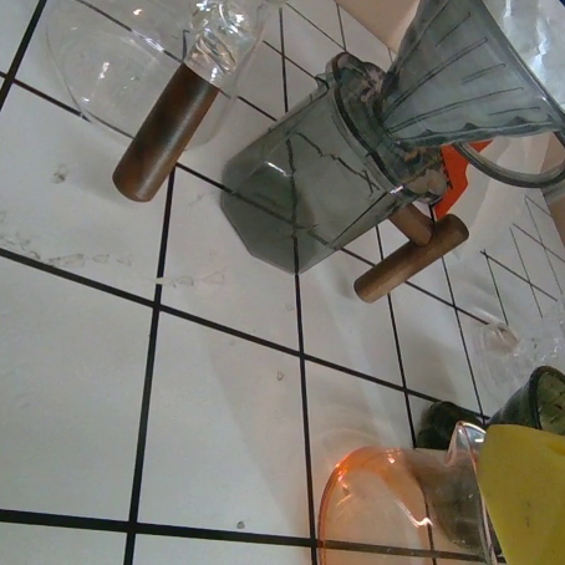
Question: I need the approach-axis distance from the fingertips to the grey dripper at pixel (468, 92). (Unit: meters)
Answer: Along the gripper's pointing direction, the grey dripper at pixel (468, 92) lies ahead of the fingertips by 0.154m.

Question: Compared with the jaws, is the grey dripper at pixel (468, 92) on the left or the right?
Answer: In this image, the grey dripper at pixel (468, 92) sits on the gripper's right.

